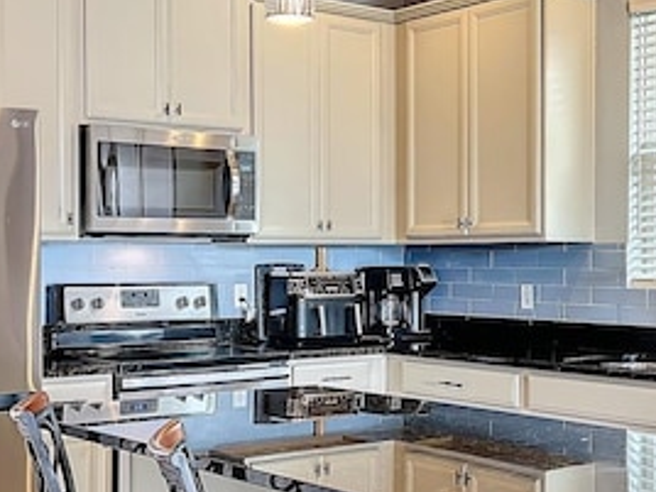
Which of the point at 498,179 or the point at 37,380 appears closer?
the point at 37,380

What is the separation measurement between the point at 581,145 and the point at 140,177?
180cm

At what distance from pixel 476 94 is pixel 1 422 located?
2.41 meters

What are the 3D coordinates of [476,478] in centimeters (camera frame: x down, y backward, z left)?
(40, -199, -25)

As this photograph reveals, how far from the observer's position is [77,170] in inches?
181

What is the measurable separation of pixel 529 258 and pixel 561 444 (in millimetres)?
2937

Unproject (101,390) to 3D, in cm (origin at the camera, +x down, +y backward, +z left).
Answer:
(53, -436, 82)

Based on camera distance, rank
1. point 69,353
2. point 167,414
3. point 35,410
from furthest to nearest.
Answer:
1. point 69,353
2. point 167,414
3. point 35,410

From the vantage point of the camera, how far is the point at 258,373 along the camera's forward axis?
478 centimetres

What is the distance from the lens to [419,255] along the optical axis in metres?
5.87

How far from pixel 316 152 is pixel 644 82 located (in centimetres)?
147

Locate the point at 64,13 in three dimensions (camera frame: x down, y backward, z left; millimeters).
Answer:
(-873, -4548, 983)

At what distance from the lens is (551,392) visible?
4.35 m

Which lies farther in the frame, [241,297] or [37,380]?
[241,297]

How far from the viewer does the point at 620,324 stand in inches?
188

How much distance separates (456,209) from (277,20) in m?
2.44

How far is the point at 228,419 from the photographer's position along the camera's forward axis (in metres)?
2.71

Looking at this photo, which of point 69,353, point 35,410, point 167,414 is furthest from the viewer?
point 69,353

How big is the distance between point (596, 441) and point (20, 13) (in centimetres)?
294

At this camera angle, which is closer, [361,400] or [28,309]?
[361,400]

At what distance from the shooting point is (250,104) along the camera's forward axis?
16.7 feet

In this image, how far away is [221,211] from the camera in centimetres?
493

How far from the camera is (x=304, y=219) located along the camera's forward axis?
528 centimetres
